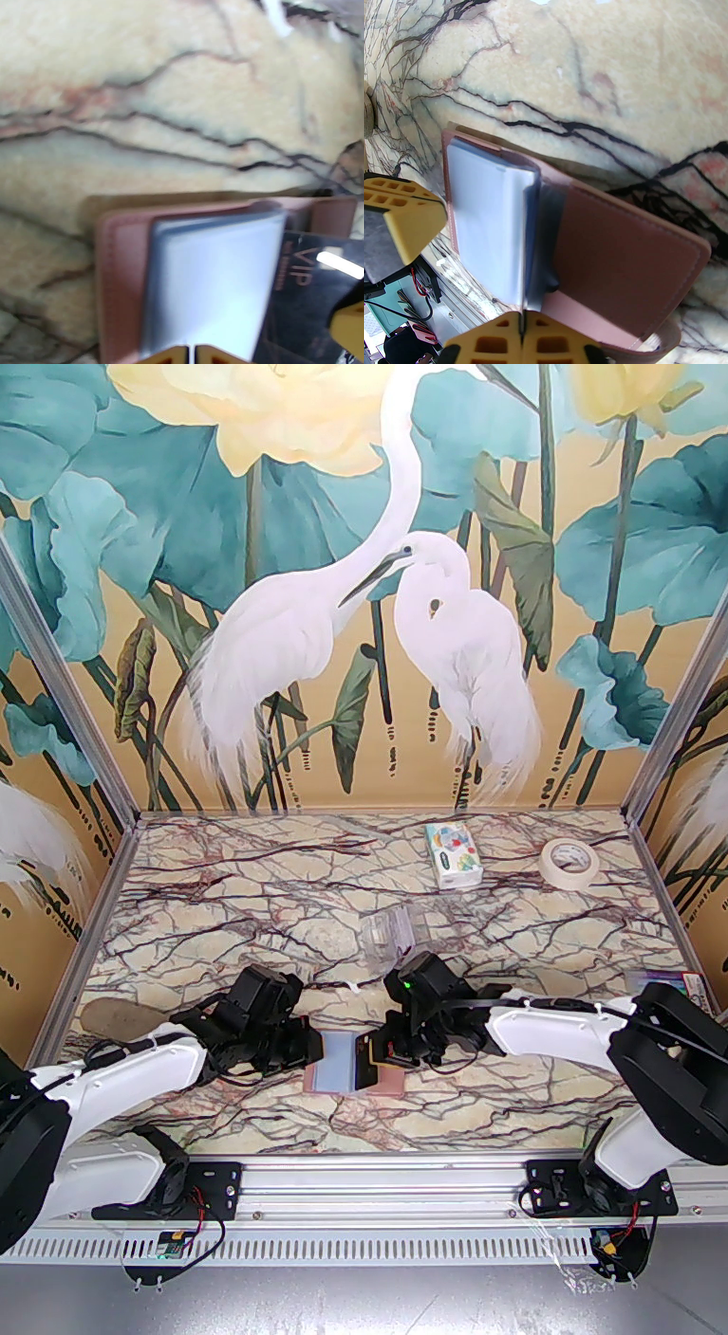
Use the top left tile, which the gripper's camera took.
Is the black plastic credit card at (312, 301) less than 2 inches from the gripper's fingertips?
A) No
B) Yes
A
